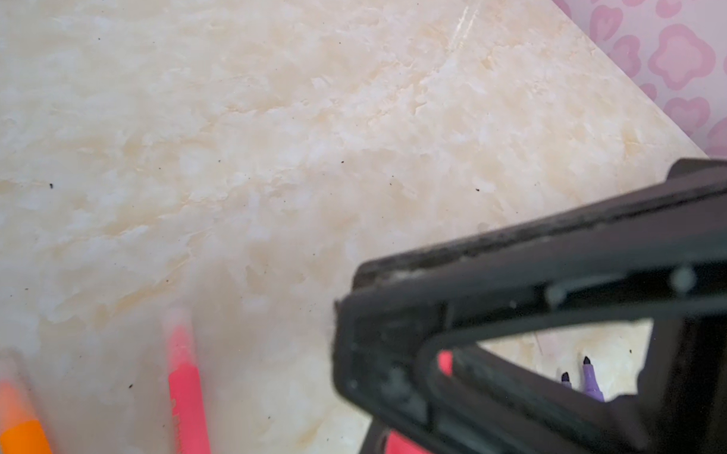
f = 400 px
Need depth of the point at (x=379, y=85) from the camera. About 421 mm from the camera.
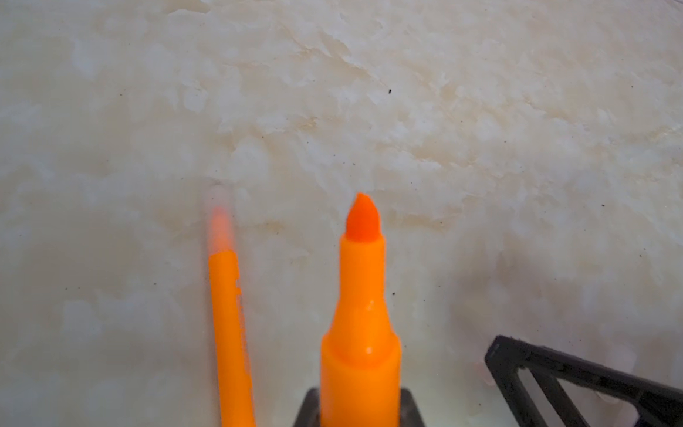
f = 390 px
Need depth of the orange pen at (x=359, y=322) from the camera. About 69 mm from the camera.
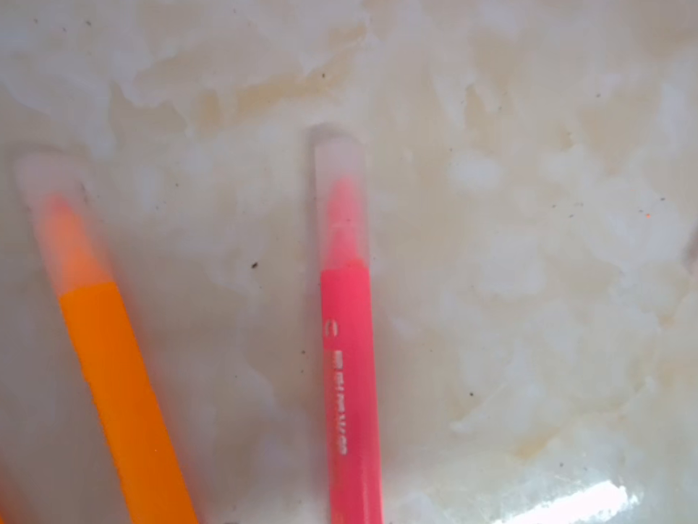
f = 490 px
Need depth of the point at (x=19, y=341) from the camera. About 145 mm from the camera.
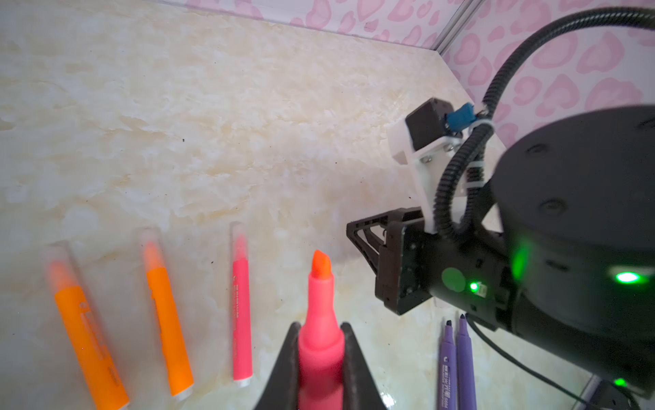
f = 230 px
Need depth of the point at (x=92, y=58) from the camera. About 279 mm from the camera.
